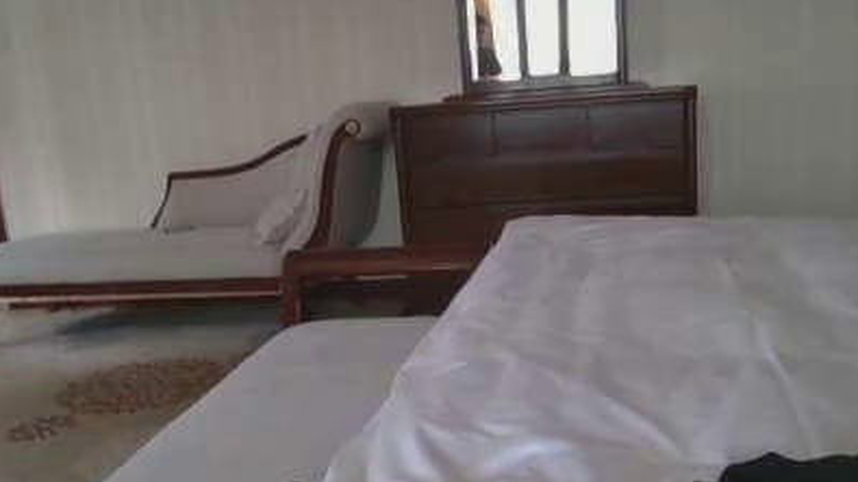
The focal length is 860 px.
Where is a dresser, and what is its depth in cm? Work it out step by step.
Position in the image: (481, 161)
Edge pixels: (397, 177), (696, 153)
Span in the image = sqrt((696 - 397)^2 + (177 - 153)^2) = 300 px
Actual span: about 114.1 cm
Distance = focal length * actual span / span in the image = 860 * 114.1 / 300 = 327.1 cm
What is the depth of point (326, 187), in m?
3.148
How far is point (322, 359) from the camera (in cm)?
160.1
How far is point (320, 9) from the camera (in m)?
3.719
